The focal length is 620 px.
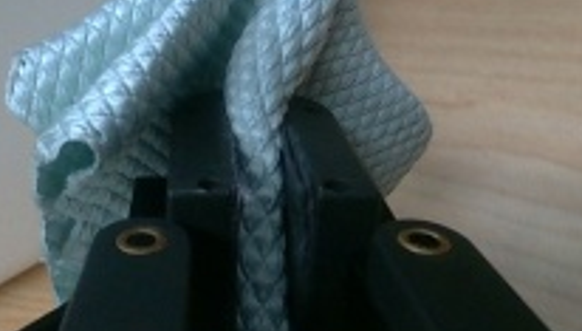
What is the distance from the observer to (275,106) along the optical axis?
0.096 metres

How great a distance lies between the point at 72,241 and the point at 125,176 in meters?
0.014

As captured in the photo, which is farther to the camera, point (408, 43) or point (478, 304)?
point (408, 43)

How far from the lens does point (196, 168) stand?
80mm

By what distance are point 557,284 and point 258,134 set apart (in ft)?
0.358

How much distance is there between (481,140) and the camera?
0.647ft

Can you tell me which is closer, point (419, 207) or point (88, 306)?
point (88, 306)

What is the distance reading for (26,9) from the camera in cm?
15.6

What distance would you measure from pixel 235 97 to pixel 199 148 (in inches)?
0.59

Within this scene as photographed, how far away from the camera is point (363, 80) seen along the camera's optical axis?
116mm

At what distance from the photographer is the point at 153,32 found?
0.091 m

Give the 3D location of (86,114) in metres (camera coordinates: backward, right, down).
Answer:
(-0.086, -0.030, -0.007)

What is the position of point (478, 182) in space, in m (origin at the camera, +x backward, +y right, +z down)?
(-0.191, 0.053, 0.004)

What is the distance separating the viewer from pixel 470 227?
0.605 ft

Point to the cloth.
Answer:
(266,4)

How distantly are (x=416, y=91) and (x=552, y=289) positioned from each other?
0.076 metres

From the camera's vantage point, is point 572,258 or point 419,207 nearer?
point 572,258

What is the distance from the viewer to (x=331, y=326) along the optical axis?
0.270 feet
